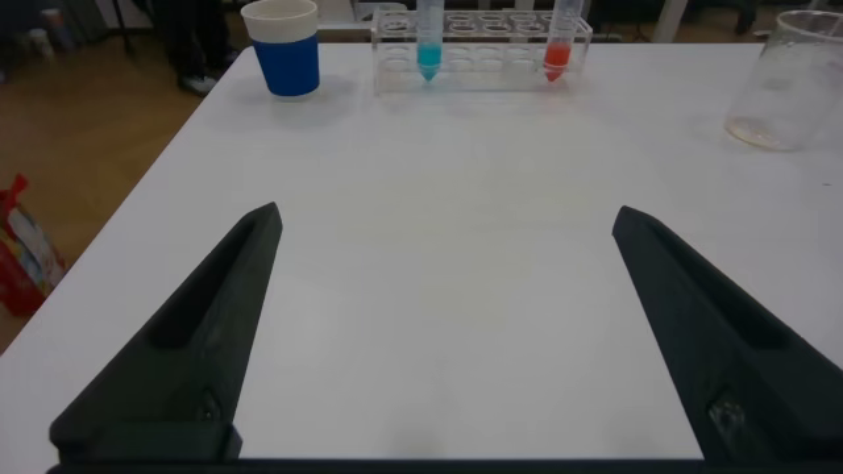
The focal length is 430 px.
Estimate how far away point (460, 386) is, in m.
0.237
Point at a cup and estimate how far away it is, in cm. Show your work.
Pixel: (282, 20)
Endpoints: (256, 50), (316, 48)
Apparent span = √((316 - 256)² + (50 - 48)²) = 60 px
True span ≈ 6.2 cm
Distance from the camera = focal length × true span / apparent span = 430 × 6.2 / 60 = 44.4 cm
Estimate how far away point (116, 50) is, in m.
2.545
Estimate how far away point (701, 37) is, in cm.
270.1
